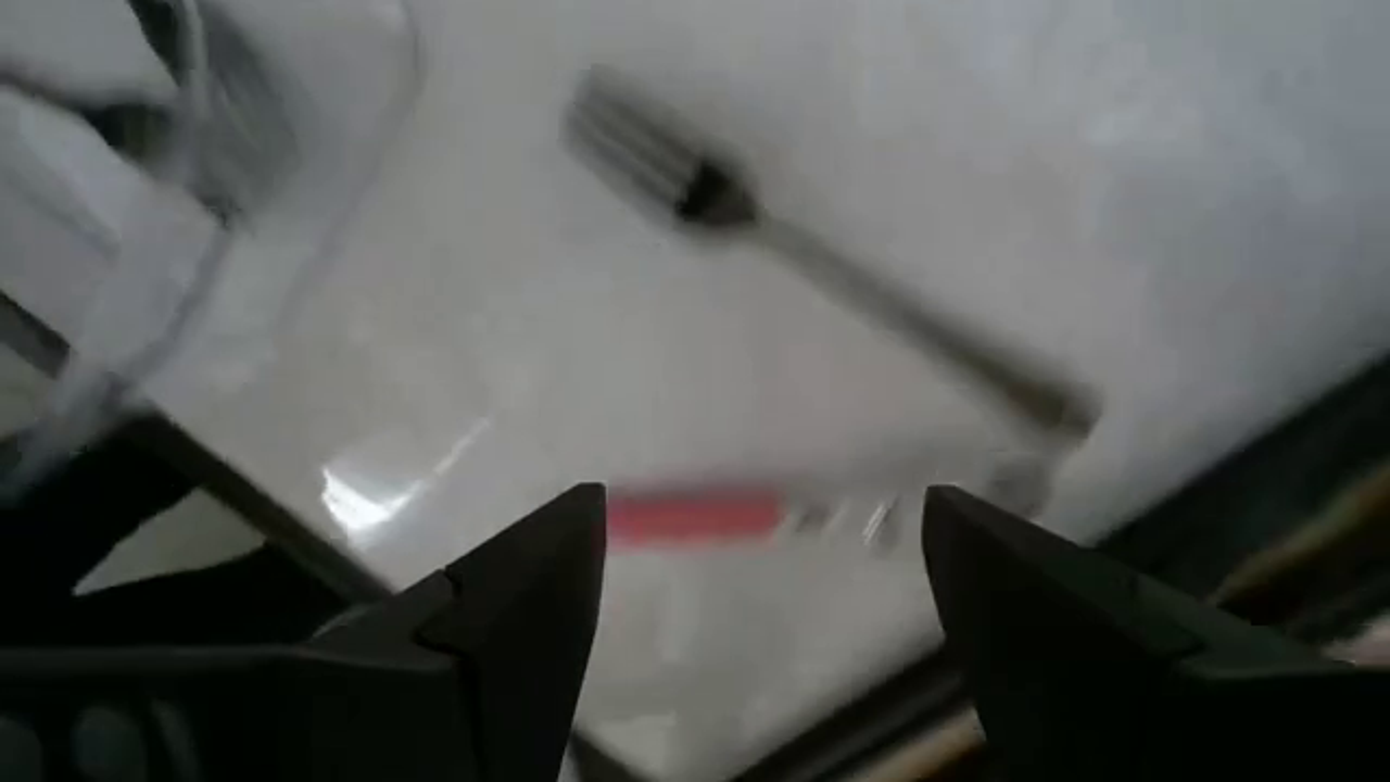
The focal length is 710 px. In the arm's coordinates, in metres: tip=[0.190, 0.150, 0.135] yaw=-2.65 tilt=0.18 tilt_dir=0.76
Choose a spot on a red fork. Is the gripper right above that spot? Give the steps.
Red fork: pixel (691, 518)
Where the gripper would land: (807, 296)
Offset right in the picture ≈ -0.037 m
Offset up in the picture ≈ -0.087 m
Picture right, in the arm's axes = (cos(yaw), sin(yaw)) = (cos(-2.65), sin(-2.65)) = (-0.882, -0.472)
Picture up, in the arm's axes = (-sin(yaw), cos(yaw)) = (0.472, -0.882)
Move = offset right × picture right + offset up × picture up = -0.037 × (-0.882, -0.472) + (-0.087) × (0.472, -0.882) = (-0.008, 0.094) m
New position = tip + move = (0.190, 0.150) + (-0.008, 0.094) = (0.182, 0.244) m
Length of the move = √((-0.008)² + 0.094²) = 0.094 m
Lined up (within 0.02 m)? 0.094 ≥ 0.02, so no
